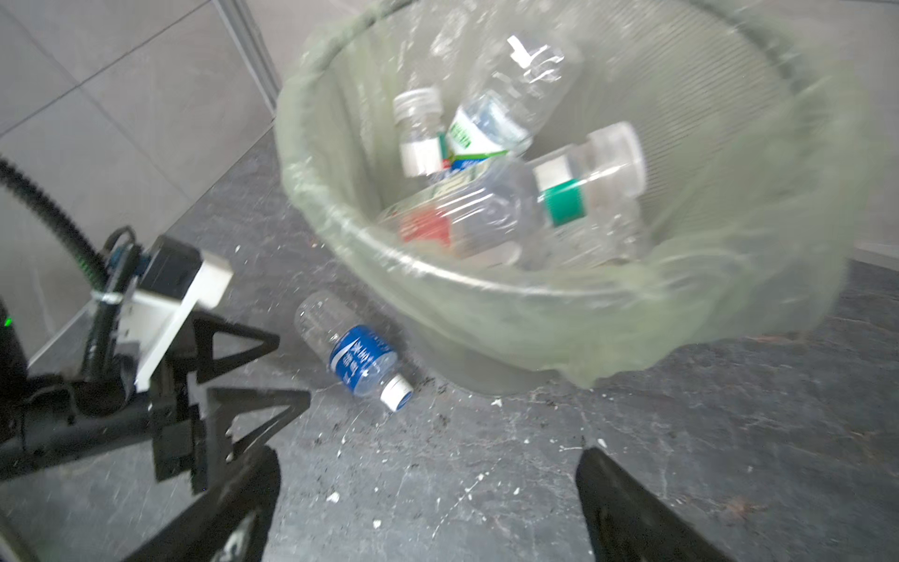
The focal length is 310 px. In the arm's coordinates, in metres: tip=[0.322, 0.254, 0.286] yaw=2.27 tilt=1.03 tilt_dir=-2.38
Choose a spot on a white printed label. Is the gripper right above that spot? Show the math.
White printed label: pixel (423, 155)
Going straight down, the gripper lands at: (450, 482)
Error right in the image: about -0.009 m
Error up in the image: about 0.219 m
Image right, in the arm's axes = (cos(yaw), sin(yaw)) = (cos(2.27), sin(2.27)) = (-0.644, 0.765)
Image up, in the arm's axes = (-sin(yaw), cos(yaw)) = (-0.765, -0.644)
Move = error right * image right + error up * image up = -0.009 * (-0.644, 0.765) + 0.219 * (-0.765, -0.644) = (-0.162, -0.148) m
Goal = tip + move = (0.322, 0.254) + (-0.162, -0.148) = (0.160, 0.106) m
Distance to move = sqrt((-0.162)^2 + (-0.148)^2) = 0.219 m
Lined up (within 0.02 m)? 0.219 >= 0.02, so no
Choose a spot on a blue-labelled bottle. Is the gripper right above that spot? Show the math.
Blue-labelled bottle: pixel (354, 352)
Going straight down, the gripper lands at: (450, 482)
Error right in the image: about -0.096 m
Error up in the image: about 0.111 m
Image right, in the arm's axes = (cos(yaw), sin(yaw)) = (cos(2.27), sin(2.27)) = (-0.644, 0.765)
Image up, in the arm's axes = (-sin(yaw), cos(yaw)) = (-0.765, -0.644)
Move = error right * image right + error up * image up = -0.096 * (-0.644, 0.765) + 0.111 * (-0.765, -0.644) = (-0.023, -0.145) m
Goal = tip + move = (0.322, 0.254) + (-0.023, -0.145) = (0.299, 0.109) m
Distance to move = sqrt((-0.023)^2 + (-0.145)^2) = 0.147 m
Lined up (within 0.02 m)? 0.147 >= 0.02, so no
